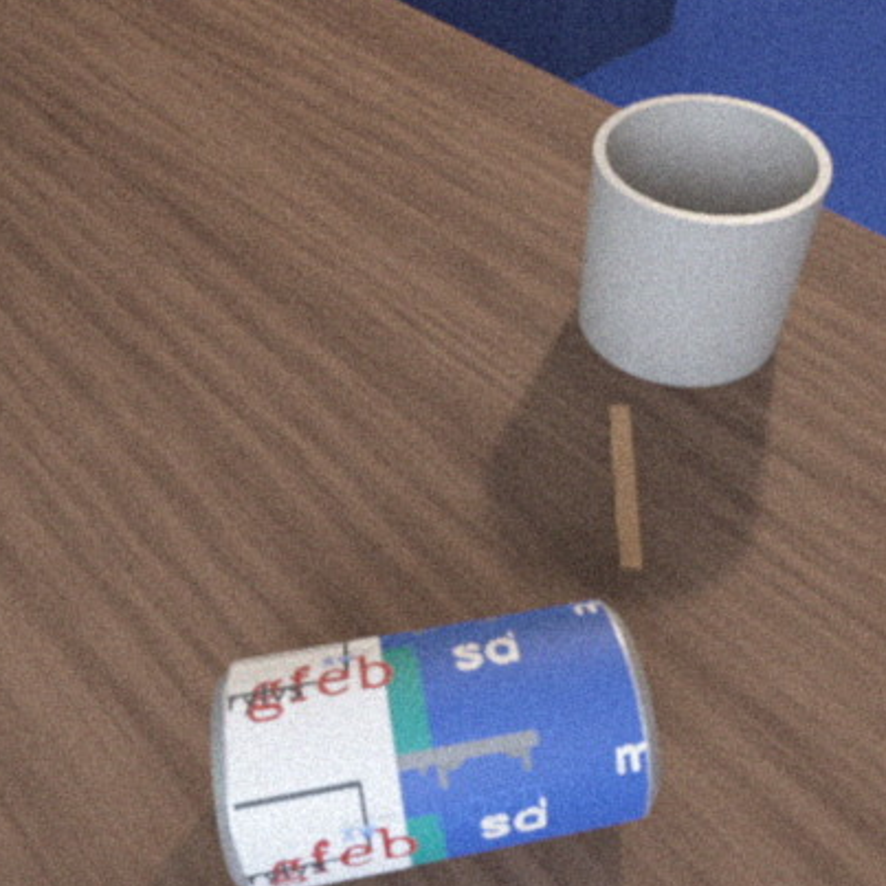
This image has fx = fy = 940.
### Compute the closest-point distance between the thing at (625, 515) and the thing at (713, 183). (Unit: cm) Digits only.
2

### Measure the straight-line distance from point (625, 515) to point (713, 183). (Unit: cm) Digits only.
18

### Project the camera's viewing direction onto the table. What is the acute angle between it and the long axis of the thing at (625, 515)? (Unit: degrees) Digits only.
6

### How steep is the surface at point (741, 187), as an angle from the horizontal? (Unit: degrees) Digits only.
90

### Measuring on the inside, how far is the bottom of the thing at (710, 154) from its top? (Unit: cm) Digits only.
9

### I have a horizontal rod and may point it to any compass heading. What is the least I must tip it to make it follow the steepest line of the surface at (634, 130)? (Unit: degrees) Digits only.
90

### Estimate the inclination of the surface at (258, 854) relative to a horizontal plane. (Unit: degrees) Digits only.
62

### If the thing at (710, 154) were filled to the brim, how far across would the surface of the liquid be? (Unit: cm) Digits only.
9

